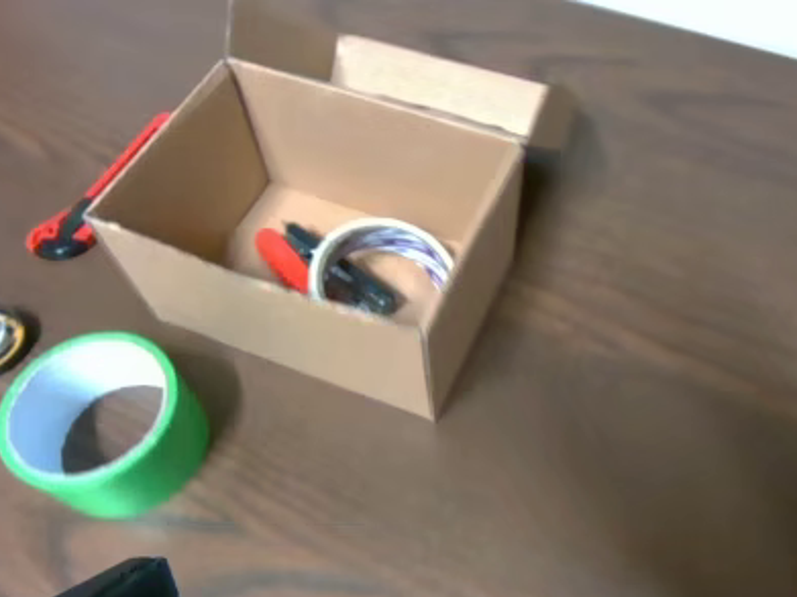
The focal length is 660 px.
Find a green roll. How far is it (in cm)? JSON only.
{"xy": [102, 363], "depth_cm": 36.7}
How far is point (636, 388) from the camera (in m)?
0.40
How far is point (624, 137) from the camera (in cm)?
51.1
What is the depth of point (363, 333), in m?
0.32
